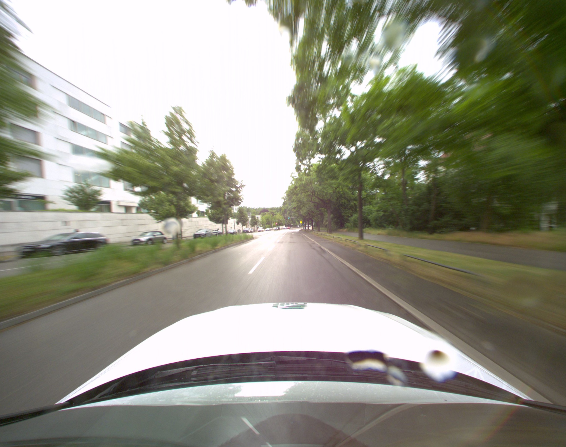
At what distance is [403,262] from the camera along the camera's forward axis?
686cm

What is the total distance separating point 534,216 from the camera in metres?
13.6

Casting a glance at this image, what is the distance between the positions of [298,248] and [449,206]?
40.6 ft

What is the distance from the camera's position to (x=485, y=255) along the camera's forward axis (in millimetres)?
7349

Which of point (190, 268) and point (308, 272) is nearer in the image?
point (308, 272)

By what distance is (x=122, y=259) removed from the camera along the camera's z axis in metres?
7.79

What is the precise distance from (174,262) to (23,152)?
17.2 feet

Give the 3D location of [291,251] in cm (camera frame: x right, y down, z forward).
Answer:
(24, 165, 1191)

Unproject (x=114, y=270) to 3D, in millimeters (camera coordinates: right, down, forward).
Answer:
(-5247, 1444, 6432)

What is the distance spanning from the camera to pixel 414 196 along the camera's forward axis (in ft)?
59.7

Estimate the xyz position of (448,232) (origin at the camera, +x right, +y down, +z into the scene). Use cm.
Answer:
(1179, 76, 1545)

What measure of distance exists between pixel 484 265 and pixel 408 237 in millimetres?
11306

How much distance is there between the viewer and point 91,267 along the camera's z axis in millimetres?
5610

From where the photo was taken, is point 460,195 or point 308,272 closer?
point 308,272

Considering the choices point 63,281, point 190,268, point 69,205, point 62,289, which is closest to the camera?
point 62,289

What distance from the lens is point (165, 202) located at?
1044 inches

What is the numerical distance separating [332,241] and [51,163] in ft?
53.4

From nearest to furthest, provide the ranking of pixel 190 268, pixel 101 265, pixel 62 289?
1. pixel 62 289
2. pixel 101 265
3. pixel 190 268

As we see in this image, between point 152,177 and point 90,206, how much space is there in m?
21.4

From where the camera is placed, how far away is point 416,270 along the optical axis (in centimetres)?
591

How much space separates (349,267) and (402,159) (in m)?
3.62

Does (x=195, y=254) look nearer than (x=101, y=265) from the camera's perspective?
No

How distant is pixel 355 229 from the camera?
3062cm
